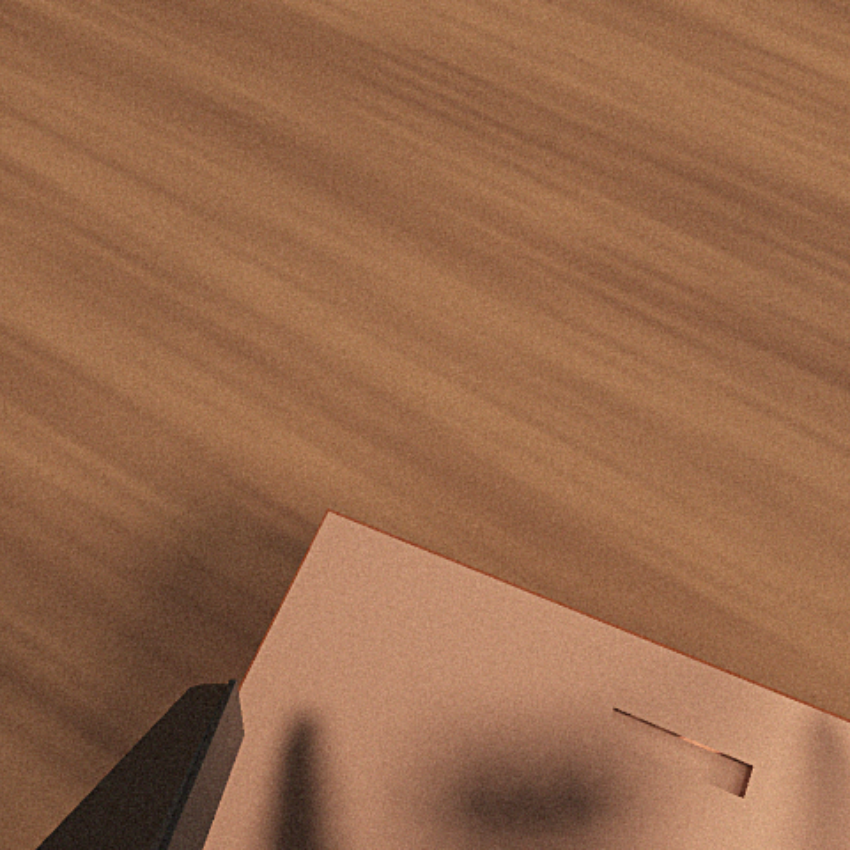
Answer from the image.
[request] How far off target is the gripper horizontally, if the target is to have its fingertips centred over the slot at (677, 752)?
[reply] approx. 0.015 m
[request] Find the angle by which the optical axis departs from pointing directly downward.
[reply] approx. 22 degrees
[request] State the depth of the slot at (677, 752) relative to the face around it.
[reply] approx. 0.004 m
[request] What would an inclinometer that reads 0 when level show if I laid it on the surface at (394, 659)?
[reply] approx. 0 degrees
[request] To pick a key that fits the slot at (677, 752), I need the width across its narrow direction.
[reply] approx. 0.004 m
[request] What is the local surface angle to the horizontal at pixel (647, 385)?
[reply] approx. 0 degrees
